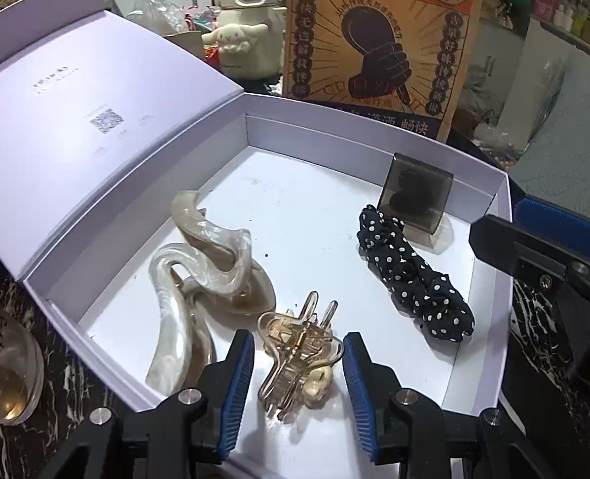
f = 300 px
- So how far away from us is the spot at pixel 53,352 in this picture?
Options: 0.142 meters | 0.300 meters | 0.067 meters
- 0.142 meters
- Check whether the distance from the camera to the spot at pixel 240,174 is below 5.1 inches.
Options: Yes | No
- No
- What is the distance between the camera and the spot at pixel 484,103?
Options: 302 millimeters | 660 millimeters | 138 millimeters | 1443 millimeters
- 1443 millimeters
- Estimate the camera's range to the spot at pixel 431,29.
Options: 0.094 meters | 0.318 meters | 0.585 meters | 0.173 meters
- 0.173 meters
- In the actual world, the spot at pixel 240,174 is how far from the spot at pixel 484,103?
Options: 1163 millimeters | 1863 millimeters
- 1863 millimeters
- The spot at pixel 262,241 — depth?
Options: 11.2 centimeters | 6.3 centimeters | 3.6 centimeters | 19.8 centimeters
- 19.8 centimeters
